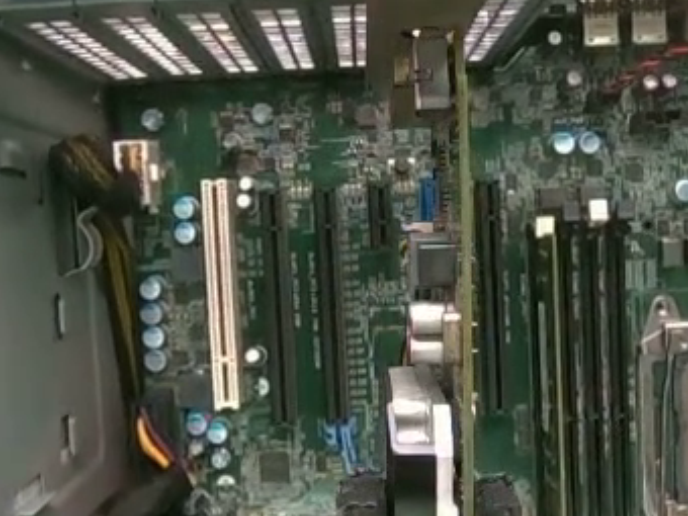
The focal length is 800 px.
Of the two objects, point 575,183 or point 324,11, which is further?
point 575,183

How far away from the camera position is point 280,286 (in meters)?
0.308

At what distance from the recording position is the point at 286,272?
0.308 meters

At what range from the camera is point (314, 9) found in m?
0.215

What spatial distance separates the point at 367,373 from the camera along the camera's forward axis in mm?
310

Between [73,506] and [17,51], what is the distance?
14.0 centimetres

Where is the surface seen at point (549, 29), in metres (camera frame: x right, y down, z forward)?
(0.078, -0.087, 0.298)

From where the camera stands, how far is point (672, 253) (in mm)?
301

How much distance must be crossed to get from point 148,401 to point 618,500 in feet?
0.606

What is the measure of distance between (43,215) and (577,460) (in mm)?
214

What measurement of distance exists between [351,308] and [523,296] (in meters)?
0.067

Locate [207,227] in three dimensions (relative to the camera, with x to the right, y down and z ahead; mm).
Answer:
(-50, -11, 296)

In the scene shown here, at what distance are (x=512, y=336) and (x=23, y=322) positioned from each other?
0.176 metres

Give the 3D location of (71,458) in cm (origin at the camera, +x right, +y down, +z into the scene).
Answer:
(-8.6, 6.4, 25.6)

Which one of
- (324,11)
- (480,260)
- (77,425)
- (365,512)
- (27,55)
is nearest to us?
(365,512)

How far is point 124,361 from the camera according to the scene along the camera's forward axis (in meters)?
0.306

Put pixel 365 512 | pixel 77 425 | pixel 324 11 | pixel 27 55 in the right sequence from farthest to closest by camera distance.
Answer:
1. pixel 77 425
2. pixel 27 55
3. pixel 324 11
4. pixel 365 512

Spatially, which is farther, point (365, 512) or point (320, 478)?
point (320, 478)

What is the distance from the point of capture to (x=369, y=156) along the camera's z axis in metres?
0.308

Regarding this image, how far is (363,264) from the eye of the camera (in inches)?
12.17

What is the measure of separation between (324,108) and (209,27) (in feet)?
0.277

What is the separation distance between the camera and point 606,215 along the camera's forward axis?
0.287 m
